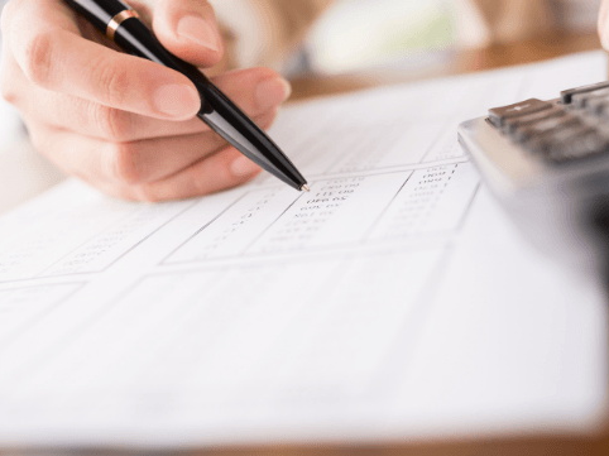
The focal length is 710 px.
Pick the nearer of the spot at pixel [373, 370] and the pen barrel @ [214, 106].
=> spot at pixel [373, 370]
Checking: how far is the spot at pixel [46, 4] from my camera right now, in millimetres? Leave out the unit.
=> 195
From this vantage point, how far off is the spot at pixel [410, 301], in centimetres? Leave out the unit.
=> 12.1
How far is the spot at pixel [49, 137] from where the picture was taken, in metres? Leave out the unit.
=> 0.229
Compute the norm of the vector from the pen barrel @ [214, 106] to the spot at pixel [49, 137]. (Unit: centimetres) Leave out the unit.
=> 7.5
